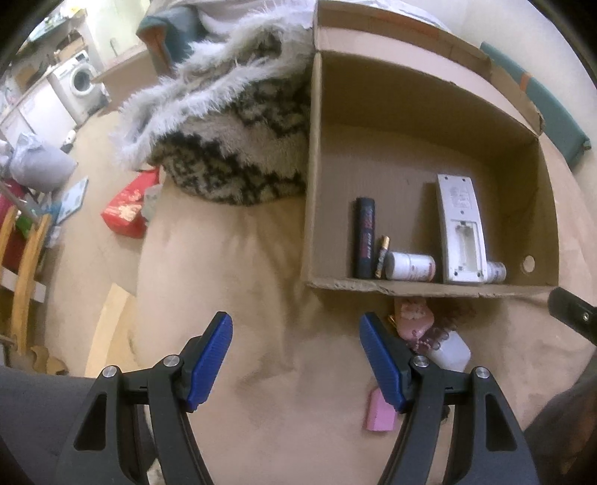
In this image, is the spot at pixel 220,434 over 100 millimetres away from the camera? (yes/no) Yes.
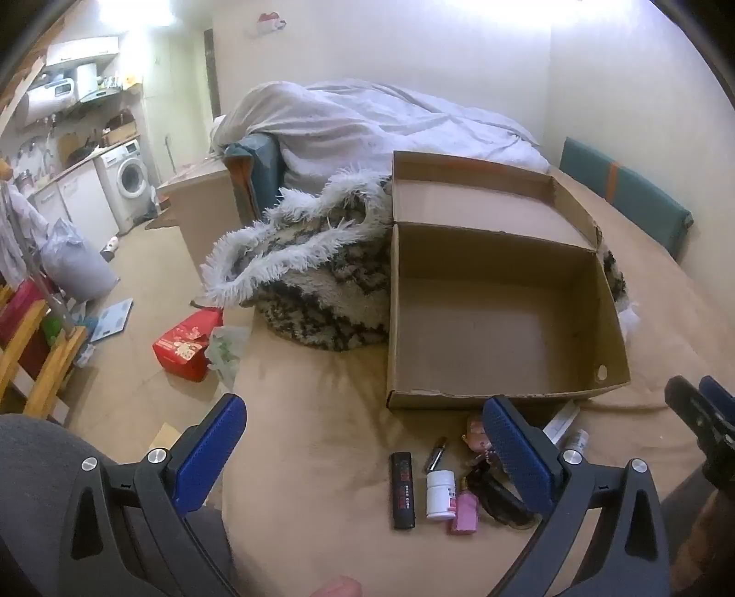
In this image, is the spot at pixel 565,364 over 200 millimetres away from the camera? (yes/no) Yes.
